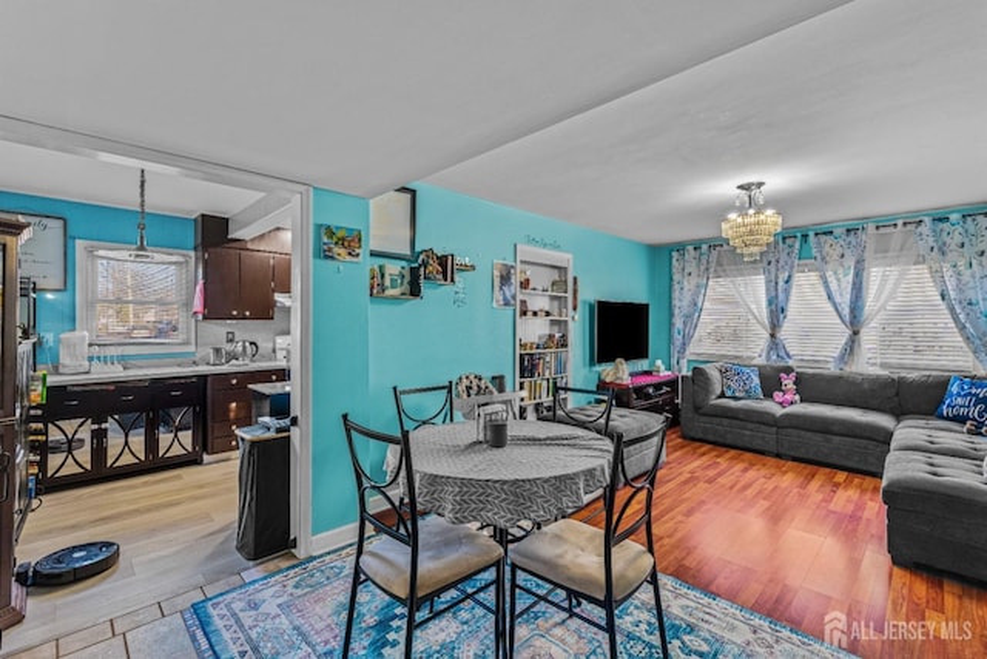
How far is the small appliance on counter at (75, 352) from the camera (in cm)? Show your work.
Edge pixels: (74, 331), (74, 373)
Physical size ≈ 36.7 cm
Size in the image = 373 − 331 = 42 px
Focal length ≈ 460 px
Depth = focal length × physical size ÷ size in the image = 460 × 36.7 ÷ 42 = 402.0 cm
